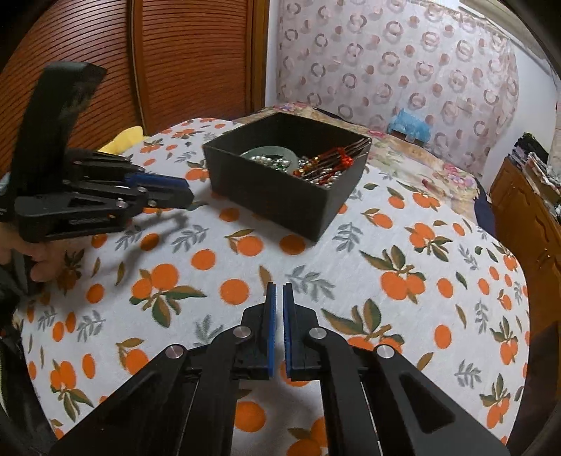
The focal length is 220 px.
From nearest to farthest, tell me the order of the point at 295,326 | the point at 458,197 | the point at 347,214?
1. the point at 295,326
2. the point at 347,214
3. the point at 458,197

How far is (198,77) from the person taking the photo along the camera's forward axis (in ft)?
2.59

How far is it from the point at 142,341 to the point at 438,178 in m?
1.26

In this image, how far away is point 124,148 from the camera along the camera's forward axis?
1.617ft

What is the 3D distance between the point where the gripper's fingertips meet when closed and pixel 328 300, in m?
0.04

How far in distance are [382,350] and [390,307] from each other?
0.306 ft

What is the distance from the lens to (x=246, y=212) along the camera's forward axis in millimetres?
206

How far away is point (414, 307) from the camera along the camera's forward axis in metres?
0.14

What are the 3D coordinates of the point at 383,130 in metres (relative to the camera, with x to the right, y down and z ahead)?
(0.969, -0.993, 1.683)

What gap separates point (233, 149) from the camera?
219 mm

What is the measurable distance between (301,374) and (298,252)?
0.379ft

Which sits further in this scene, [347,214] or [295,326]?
[347,214]

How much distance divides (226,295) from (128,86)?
3.148 ft

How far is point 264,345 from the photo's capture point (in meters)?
0.08

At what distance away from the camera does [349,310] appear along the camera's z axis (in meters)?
0.14

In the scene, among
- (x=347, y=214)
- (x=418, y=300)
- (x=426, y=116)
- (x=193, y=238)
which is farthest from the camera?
(x=426, y=116)

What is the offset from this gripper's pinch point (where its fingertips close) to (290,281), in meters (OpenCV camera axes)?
(0.007, -0.003, 0.029)

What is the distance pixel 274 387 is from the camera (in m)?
0.11

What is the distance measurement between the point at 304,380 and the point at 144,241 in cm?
18.3

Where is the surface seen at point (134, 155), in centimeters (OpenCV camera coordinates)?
(-25.7, -14.3, 29.9)

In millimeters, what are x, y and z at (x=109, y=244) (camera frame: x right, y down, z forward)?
(-175, 8, 172)

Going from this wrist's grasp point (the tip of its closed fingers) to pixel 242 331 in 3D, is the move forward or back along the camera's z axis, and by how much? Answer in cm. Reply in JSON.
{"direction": "back", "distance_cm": 4.9}

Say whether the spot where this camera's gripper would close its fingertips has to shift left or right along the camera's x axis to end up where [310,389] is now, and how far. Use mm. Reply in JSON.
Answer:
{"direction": "right", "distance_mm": 18}

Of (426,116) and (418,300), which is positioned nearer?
(418,300)

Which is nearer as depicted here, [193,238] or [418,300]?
[418,300]

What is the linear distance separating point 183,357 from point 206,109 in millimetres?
1195

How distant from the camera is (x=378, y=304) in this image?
0.15 meters
